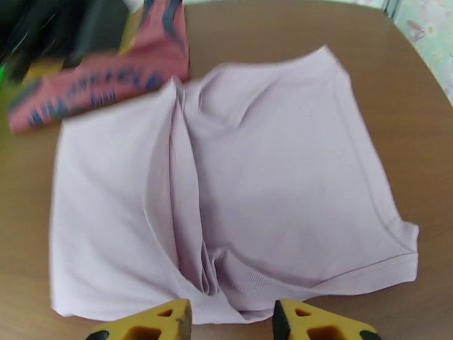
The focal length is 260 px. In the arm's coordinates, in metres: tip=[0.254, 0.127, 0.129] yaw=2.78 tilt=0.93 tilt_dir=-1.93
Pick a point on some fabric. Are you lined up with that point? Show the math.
Fabric: pixel (232, 190)
Spot straight below the gripper: (245, 295)
Offset right in the image: about -0.011 m
Offset up in the image: about 0.096 m
Image right, in the arm's axes = (cos(yaw), sin(yaw)) = (cos(2.78), sin(2.78)) = (-0.935, 0.354)
Image up, in the arm's axes = (-sin(yaw), cos(yaw)) = (-0.354, -0.935)
Move = offset right * image right + offset up * image up = -0.011 * (-0.935, 0.354) + 0.096 * (-0.354, -0.935) = (-0.024, -0.094) m
Goal = tip + move = (0.254, 0.127) + (-0.024, -0.094) = (0.230, 0.033) m
Distance to move = sqrt((-0.024)^2 + (-0.094)^2) = 0.097 m
Lined up (within 0.02 m)? 0.097 >= 0.02, so no
